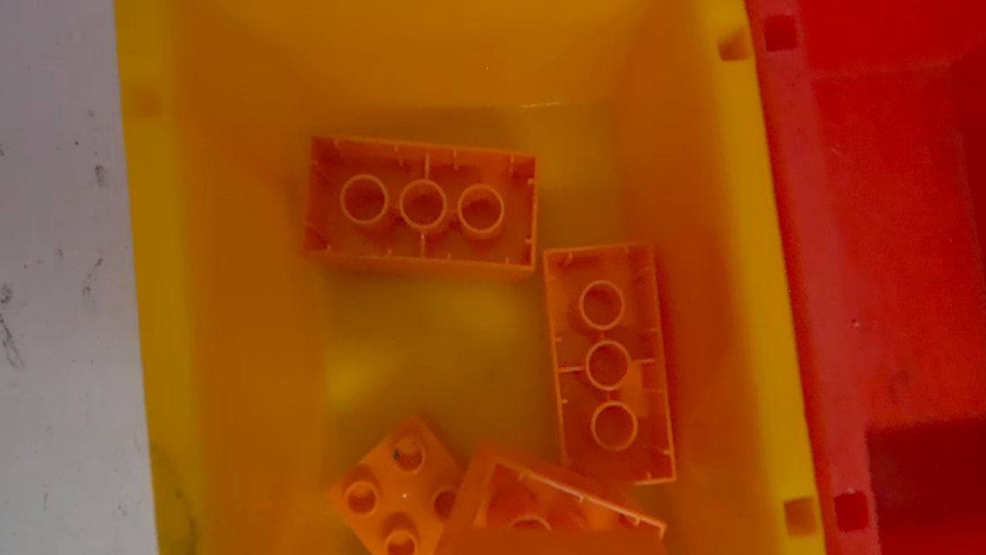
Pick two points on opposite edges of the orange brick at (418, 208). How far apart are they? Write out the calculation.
Actual span ≈ 6.5 cm
Edges: (307, 200), (536, 218)
Span in the image = sqrt((536 - 307)^2 + (218 - 200)^2) = 230 px
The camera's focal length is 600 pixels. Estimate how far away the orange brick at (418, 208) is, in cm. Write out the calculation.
Distance = focal length * actual span / span in the image = 600 * 6.5 / 230 = 17.0 cm
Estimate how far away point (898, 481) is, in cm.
19.7
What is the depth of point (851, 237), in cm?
20.0
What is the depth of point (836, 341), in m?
0.120
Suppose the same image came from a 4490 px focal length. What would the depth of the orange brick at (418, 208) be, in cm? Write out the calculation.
Distance = focal length * actual span / span in the image = 4490 * 6.5 / 230 = 126.9 cm
